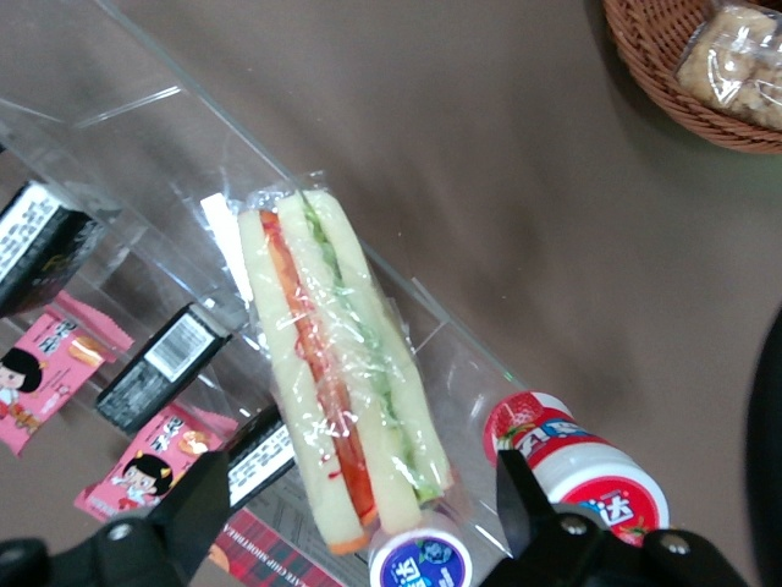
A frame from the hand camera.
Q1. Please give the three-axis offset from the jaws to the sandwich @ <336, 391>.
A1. 1.1 centimeters left, 1.9 centimeters up, 0.8 centimeters forward

